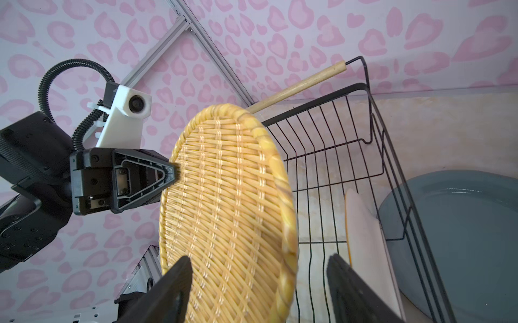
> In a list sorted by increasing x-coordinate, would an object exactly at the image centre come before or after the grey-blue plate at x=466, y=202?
Before
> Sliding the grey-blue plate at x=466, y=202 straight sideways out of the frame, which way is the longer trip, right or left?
Left
